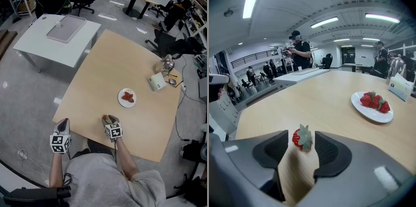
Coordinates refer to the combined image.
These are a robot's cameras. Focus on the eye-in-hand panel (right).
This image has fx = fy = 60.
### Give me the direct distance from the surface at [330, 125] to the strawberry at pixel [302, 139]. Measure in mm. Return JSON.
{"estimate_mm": 75}

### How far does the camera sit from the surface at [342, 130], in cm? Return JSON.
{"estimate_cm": 12.5}

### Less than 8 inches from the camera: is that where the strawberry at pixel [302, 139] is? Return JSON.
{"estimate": true}

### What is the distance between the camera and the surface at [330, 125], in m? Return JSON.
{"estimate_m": 0.141}

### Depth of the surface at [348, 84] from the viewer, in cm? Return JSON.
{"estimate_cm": 32.2}

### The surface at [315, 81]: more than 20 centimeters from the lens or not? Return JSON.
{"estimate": true}

